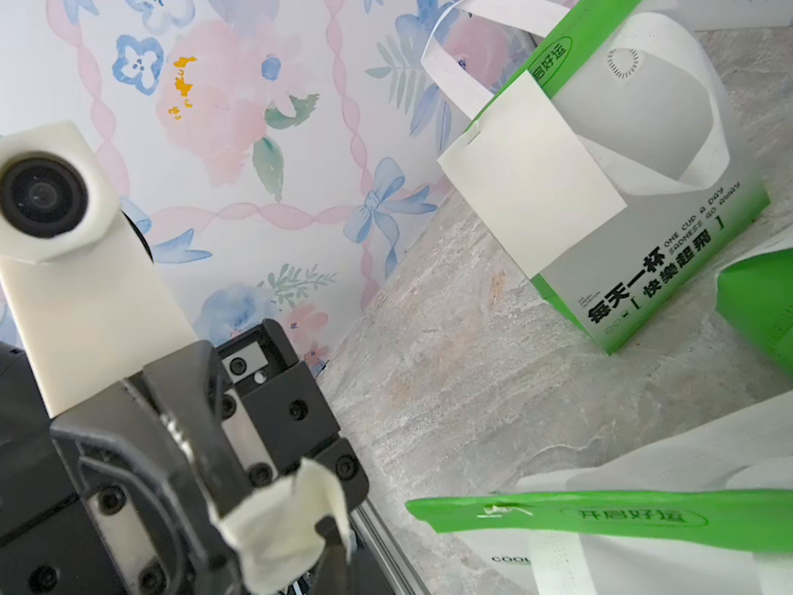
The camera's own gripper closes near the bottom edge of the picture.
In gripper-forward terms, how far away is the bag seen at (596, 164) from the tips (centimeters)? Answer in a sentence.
Counting only the direction the gripper points, the bag seen at (596, 164) is ahead of the jaw tips by 31.5cm.
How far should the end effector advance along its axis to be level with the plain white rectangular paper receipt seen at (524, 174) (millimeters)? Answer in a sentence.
For the fingertips to be even with the plain white rectangular paper receipt seen at (524, 174), the arm must advance 322mm.
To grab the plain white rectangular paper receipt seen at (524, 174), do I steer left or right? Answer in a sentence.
Relative to the end effector, the plain white rectangular paper receipt seen at (524, 174) falls on the right.
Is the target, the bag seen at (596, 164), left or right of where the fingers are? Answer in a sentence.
For alignment with the bag seen at (596, 164), the direction of travel is right.
